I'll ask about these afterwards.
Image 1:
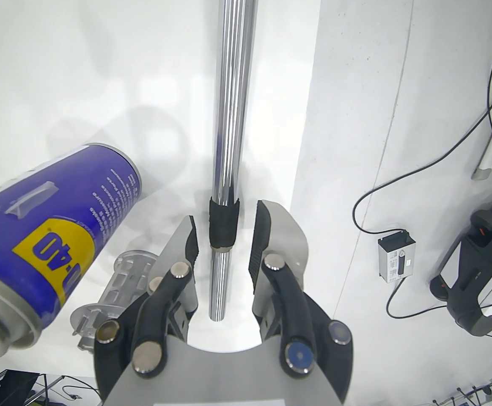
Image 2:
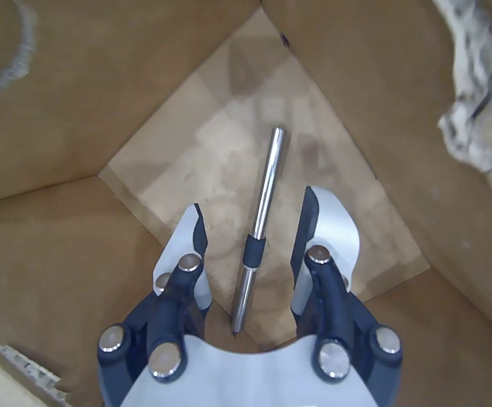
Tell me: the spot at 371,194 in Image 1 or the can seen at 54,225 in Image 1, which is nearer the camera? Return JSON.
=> {"answer": "can seen at 54,225 in Image 1"}
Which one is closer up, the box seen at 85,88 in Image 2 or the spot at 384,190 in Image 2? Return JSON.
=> {"answer": "box seen at 85,88 in Image 2"}
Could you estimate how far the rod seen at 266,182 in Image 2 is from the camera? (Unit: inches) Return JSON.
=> {"answer_in": 8.0}
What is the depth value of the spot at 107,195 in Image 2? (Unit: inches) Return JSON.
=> {"answer_in": 9.2}
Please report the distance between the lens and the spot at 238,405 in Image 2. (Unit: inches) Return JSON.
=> {"answer_in": 2.1}
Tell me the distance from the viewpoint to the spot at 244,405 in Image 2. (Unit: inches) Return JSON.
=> {"answer_in": 2.1}
